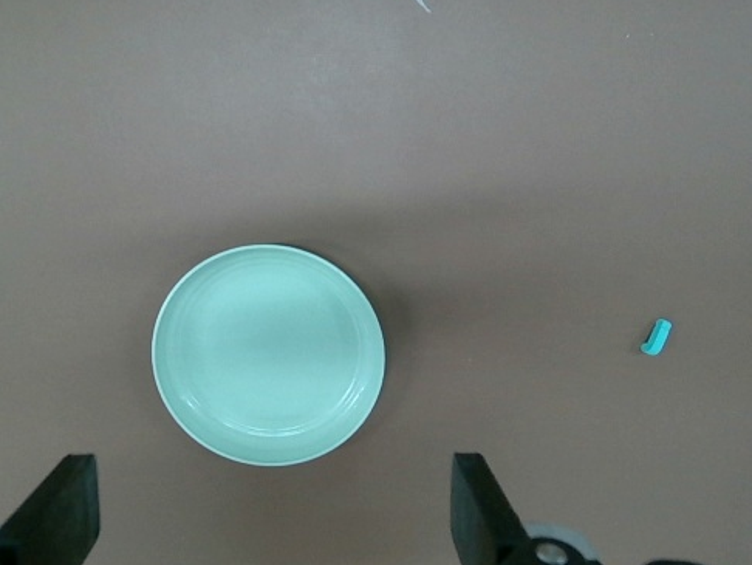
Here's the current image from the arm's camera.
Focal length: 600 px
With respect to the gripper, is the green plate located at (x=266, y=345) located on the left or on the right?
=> left
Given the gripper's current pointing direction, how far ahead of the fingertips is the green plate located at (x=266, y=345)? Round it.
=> around 36 cm
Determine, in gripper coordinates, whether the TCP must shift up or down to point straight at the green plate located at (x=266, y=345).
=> down
